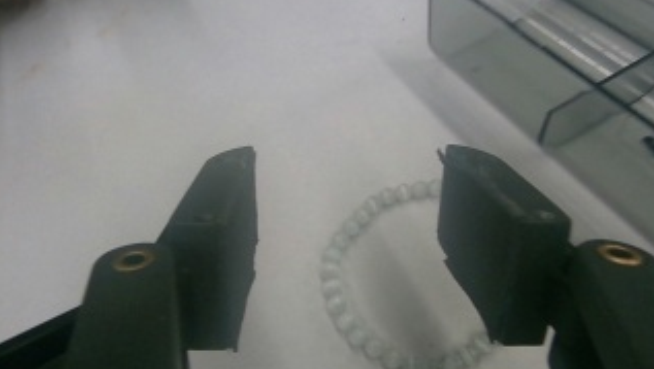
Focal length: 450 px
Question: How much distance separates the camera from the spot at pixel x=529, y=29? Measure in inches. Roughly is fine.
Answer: 7 inches

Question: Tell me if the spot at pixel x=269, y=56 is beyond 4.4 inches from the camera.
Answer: Yes

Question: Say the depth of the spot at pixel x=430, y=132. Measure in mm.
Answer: 170 millimeters

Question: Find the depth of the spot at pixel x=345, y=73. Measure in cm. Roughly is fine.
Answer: 19 centimeters

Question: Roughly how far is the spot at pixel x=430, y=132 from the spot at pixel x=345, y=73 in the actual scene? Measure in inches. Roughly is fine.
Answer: 2 inches

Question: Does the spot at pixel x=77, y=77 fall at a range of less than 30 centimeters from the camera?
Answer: Yes

